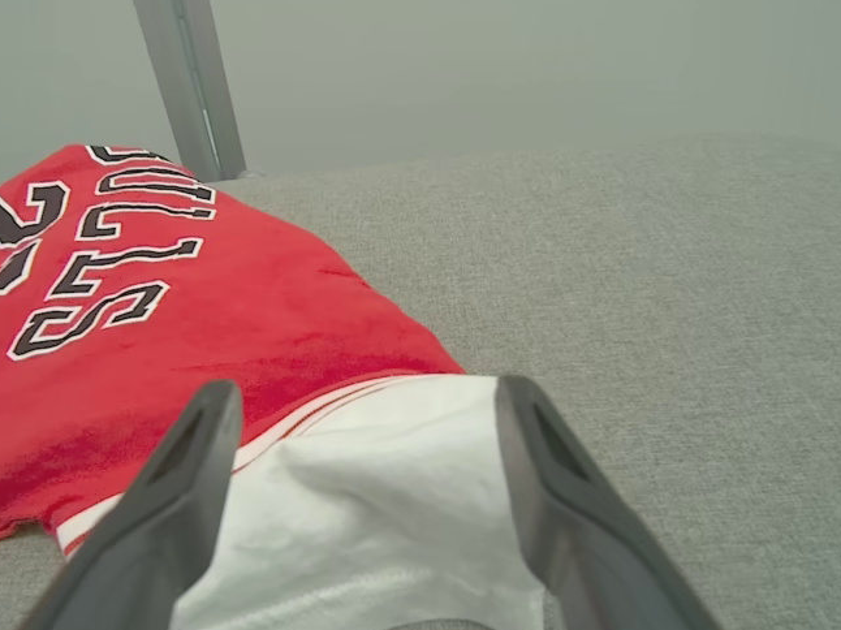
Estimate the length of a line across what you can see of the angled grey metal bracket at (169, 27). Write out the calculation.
Physical span ≈ 6.5 cm
Endpoints: (143, 35), (210, 15)
Apparent span = √((210 − 143)² + (35 − 15)²) = 70 px
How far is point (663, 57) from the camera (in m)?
0.61
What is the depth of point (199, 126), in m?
0.64
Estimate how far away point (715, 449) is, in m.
0.21
